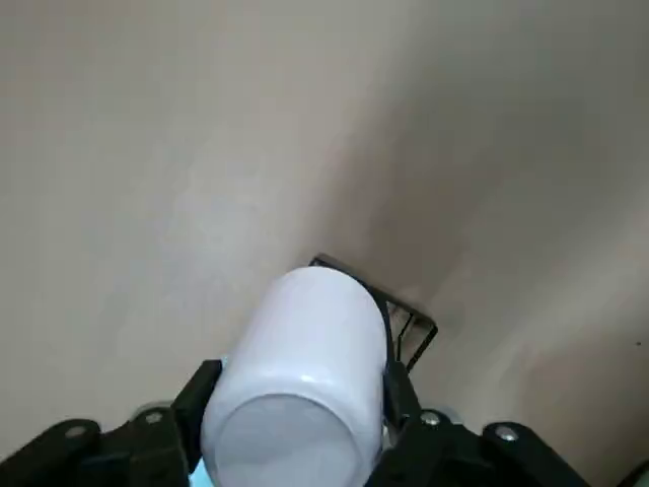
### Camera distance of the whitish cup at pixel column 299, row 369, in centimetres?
Around 12cm.

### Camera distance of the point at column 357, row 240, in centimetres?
Around 36cm.

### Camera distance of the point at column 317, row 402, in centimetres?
Around 12cm.

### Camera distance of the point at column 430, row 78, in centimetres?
Around 33cm.

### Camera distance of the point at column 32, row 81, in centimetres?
Around 35cm.

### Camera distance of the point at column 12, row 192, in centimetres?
Around 37cm.

